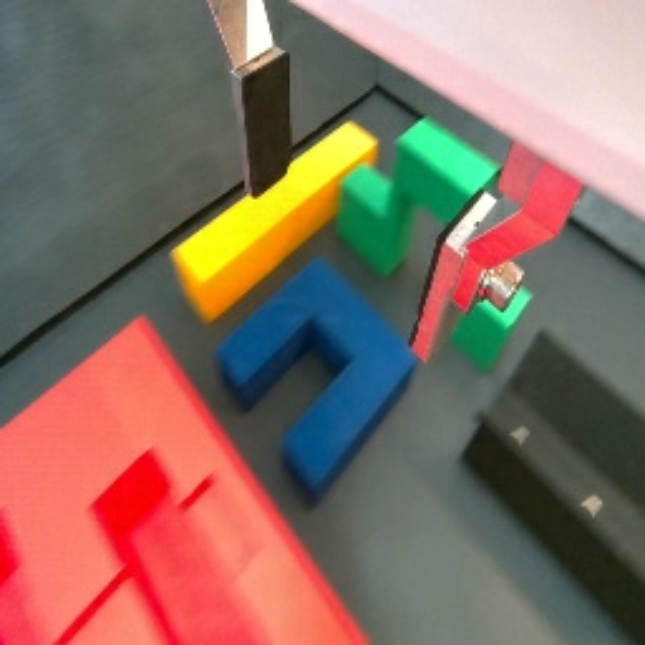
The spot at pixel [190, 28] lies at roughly 0.35 metres from the camera.
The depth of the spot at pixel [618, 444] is 0.25 metres.
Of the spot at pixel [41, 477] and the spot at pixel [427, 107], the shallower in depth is the spot at pixel [41, 477].
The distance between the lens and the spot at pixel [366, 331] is 0.28 metres.
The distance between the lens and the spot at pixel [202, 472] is 0.21 metres.
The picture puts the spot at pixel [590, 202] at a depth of 0.37 metres.
